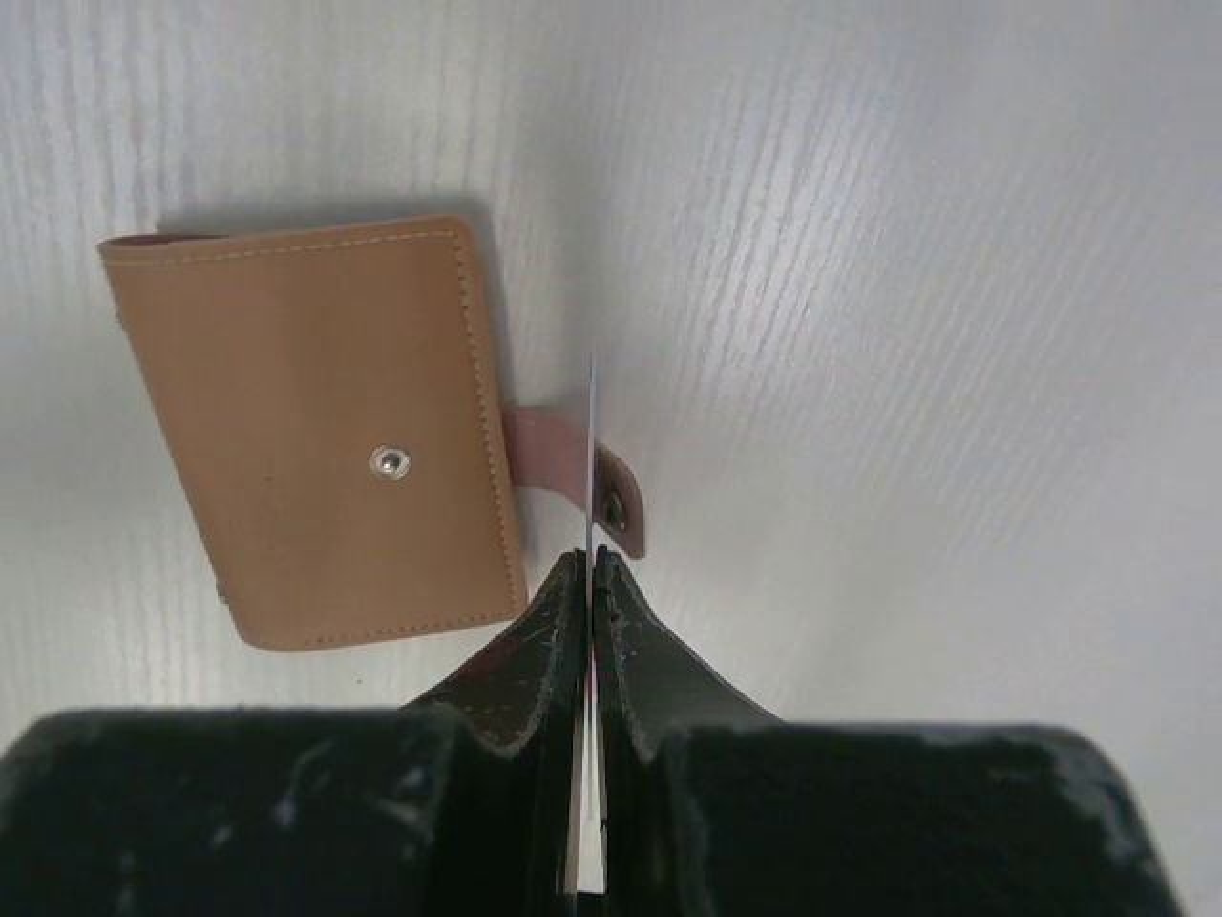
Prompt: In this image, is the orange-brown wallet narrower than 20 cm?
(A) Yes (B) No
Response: A

